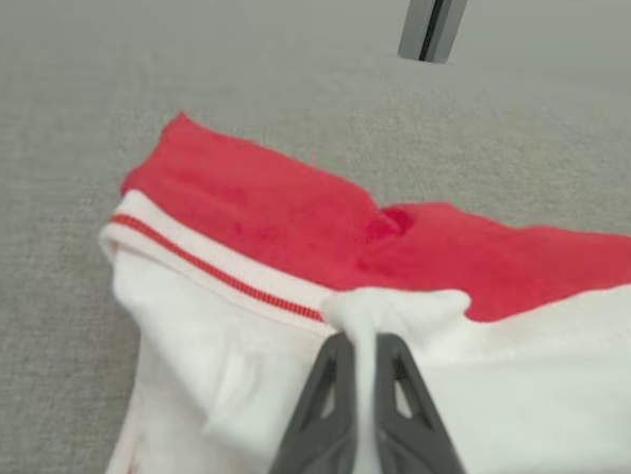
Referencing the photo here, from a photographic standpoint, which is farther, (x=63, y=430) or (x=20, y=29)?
(x=20, y=29)

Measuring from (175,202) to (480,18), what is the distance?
623 millimetres

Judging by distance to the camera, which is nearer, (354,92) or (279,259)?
(279,259)

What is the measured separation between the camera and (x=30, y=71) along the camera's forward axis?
0.25m

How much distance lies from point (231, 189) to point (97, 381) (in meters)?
0.06

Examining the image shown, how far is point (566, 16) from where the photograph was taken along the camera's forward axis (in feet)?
2.15

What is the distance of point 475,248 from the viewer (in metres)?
0.16

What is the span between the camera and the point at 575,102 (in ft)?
1.09

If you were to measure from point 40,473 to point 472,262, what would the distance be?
12.7 cm

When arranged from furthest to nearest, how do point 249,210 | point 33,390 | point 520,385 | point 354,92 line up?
point 354,92 > point 249,210 > point 33,390 > point 520,385

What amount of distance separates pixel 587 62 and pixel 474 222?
2.138 feet

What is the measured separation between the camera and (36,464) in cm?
11.6

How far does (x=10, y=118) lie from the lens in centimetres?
21.8

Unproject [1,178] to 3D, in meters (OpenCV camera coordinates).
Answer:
(-0.104, -0.019, 0.189)

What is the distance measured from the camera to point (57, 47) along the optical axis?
0.28 m

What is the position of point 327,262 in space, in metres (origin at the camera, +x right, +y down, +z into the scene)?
(0.004, 0.008, 0.152)

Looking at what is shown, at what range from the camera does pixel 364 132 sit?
0.811 ft

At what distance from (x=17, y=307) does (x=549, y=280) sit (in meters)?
0.15

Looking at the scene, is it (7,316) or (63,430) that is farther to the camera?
(7,316)

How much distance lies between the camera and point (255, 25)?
2.142 ft

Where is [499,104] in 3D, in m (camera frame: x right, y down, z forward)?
(0.108, -0.077, 0.305)

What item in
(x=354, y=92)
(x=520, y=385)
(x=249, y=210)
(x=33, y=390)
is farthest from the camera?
(x=354, y=92)
